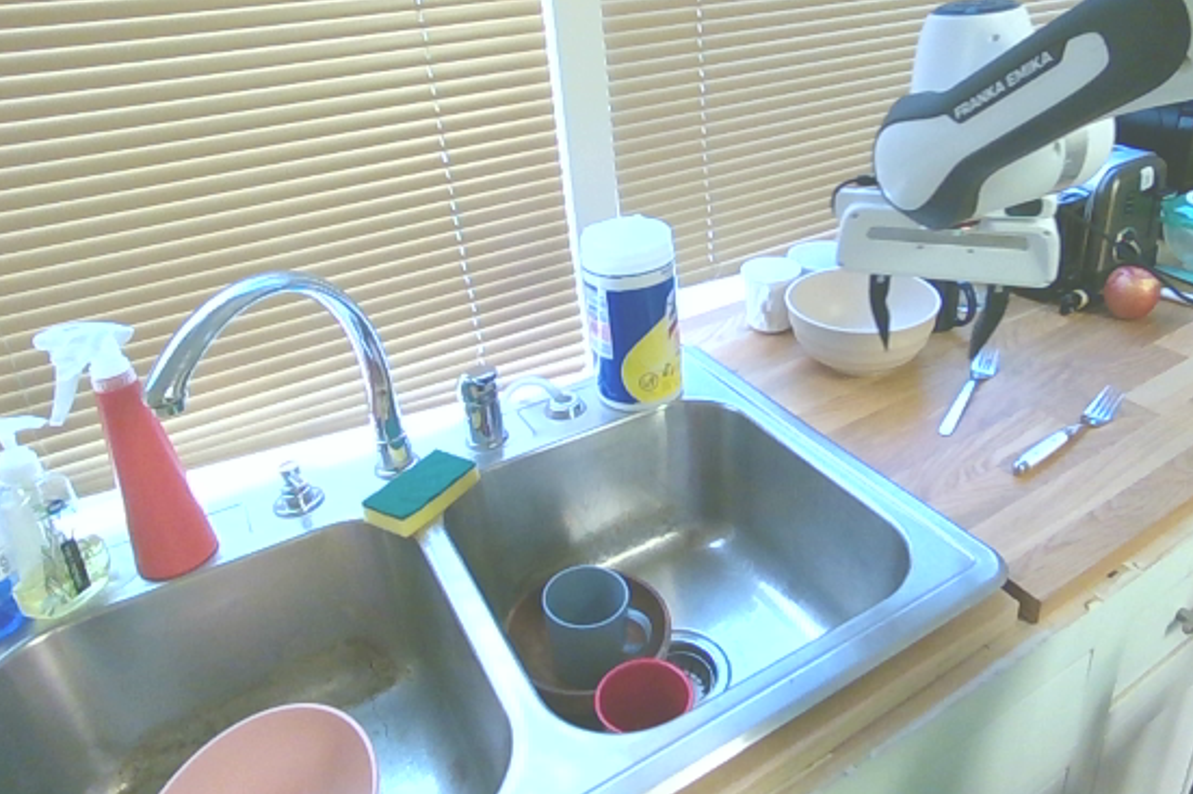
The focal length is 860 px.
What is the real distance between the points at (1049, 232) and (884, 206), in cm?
14.0
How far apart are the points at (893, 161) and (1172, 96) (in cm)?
18.5
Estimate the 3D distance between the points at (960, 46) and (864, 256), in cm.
22.0
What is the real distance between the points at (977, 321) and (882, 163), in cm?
27.4
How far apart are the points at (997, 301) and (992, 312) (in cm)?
1.3
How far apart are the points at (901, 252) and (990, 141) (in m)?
0.26
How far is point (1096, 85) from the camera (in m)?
0.47
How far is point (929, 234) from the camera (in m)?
0.78
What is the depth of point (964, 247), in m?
0.77
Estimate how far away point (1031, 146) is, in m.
0.52
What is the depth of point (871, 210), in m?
0.78
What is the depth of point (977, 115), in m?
0.54
